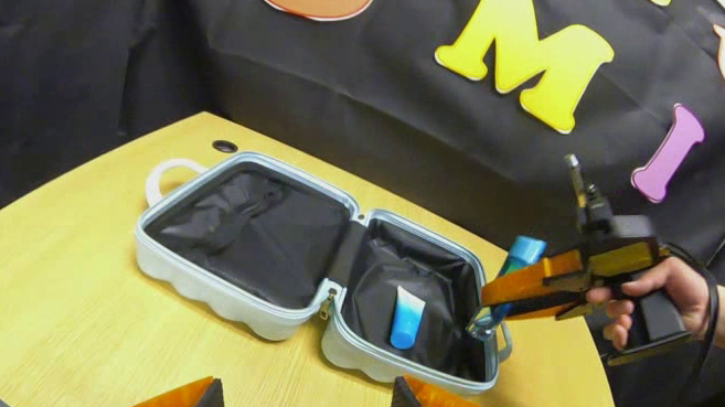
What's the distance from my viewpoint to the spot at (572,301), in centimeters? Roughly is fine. About 28 cm.
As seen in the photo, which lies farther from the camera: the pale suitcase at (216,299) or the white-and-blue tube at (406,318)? The white-and-blue tube is deeper.
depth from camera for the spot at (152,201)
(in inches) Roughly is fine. Approximately 13 in.
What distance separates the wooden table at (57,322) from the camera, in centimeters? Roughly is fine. It's about 20 cm away.
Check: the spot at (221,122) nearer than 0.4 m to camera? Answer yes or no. no
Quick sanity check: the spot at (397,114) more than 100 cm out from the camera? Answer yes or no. no
